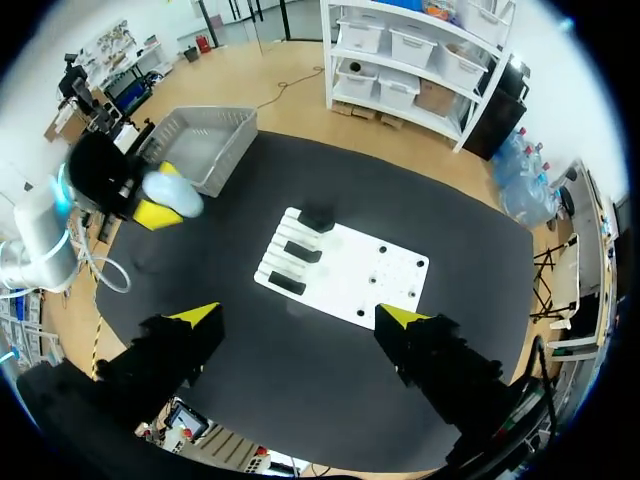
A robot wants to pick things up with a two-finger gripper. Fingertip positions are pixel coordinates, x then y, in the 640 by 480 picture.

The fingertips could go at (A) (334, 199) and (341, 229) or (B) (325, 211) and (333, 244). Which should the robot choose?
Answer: B

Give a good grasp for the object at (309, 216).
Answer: [[294, 219], [339, 232]]

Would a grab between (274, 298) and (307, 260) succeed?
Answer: No

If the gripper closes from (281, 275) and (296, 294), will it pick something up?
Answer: No

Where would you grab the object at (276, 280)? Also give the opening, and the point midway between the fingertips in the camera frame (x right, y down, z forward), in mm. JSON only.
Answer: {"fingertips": [[284, 295], [293, 274]], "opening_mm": 42, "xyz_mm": [-32, 89, 358]}

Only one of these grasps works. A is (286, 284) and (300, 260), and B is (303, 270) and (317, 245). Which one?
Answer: B

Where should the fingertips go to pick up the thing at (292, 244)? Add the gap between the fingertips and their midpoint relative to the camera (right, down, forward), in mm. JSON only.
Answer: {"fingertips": [[298, 265], [308, 245]], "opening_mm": 41, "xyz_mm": [-6, 39, 374]}

